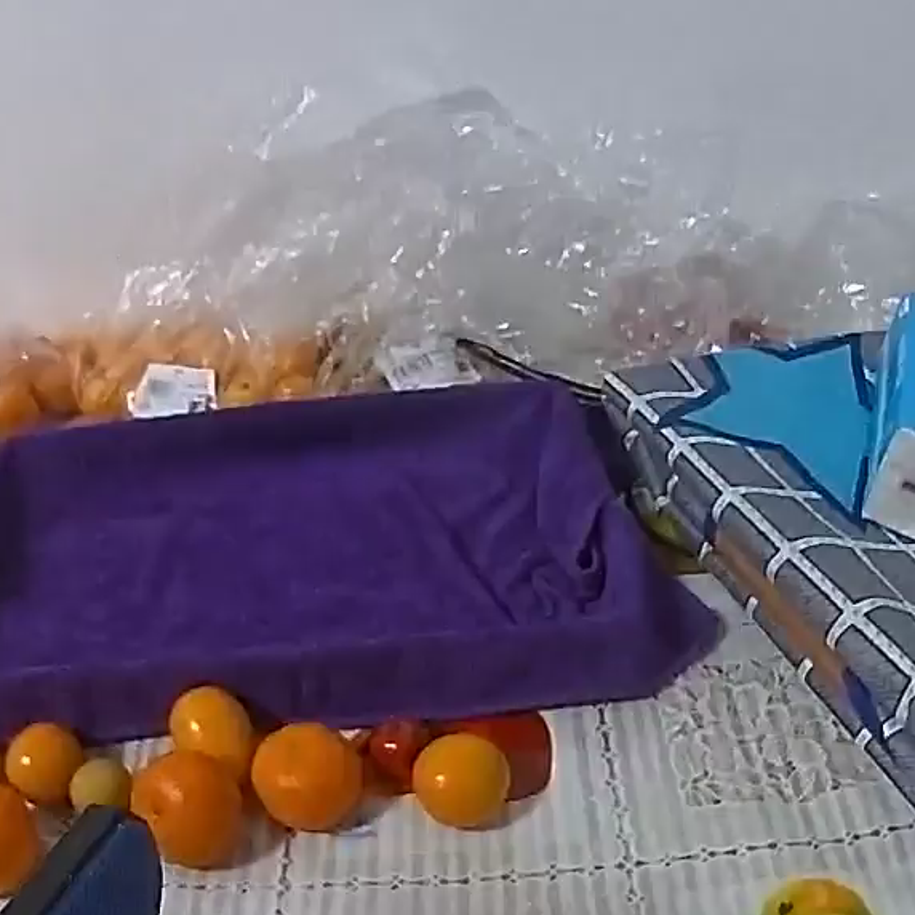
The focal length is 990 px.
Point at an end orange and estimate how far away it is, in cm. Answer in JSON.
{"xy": [303, 765], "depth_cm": 33.4}
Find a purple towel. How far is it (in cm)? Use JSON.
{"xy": [365, 555], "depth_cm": 47.0}
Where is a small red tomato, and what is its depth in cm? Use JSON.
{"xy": [525, 744], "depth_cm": 37.9}
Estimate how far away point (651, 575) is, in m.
0.425
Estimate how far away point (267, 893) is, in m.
0.318
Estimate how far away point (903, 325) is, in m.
0.499
